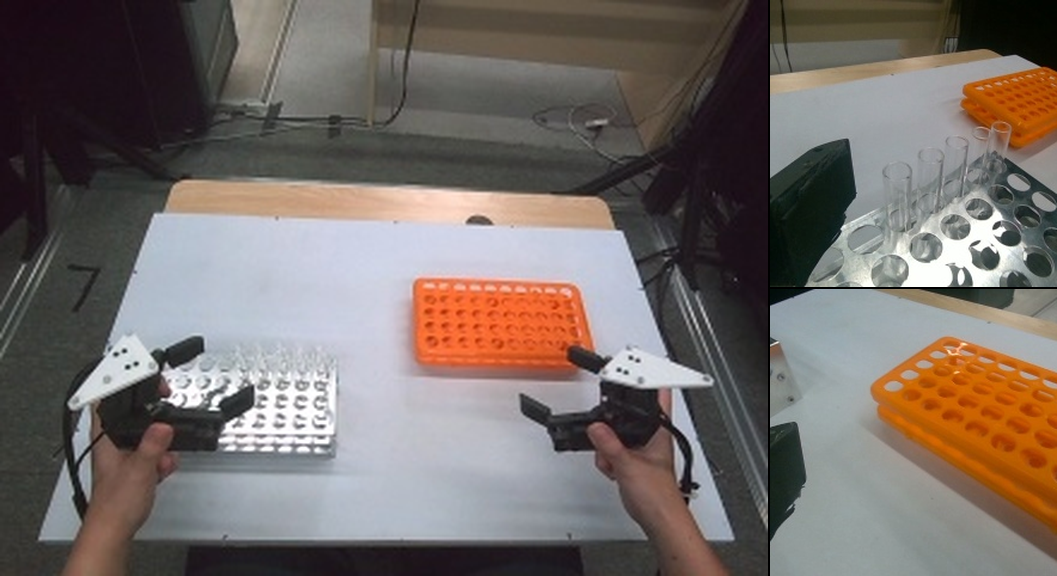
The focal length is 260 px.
Is the rack seen at [1010, 230] nearer to the camera than the point at [922, 23], or the other way round?

Closer: the rack seen at [1010, 230]

Determine the distance from the rack seen at [1010, 230] to the point at [957, 127]. [cm]

My estimate is 23.4 cm.

How far into the scene is the point at [1013, 69], counting from the camera? [cm]

The point at [1013, 69] sits about 59.7 cm away.

Going by depth from the camera, is the point at [957, 127] the nearer one relative to the point at [775, 193]? Reply YES or NO.

NO

Find the depth of the point at [1015, 273]. [cm]

About 13.7 cm from the camera.

How far apart, point to point, are the point at [941, 47] and the point at [1015, 273]? [cm]

~197.2 cm

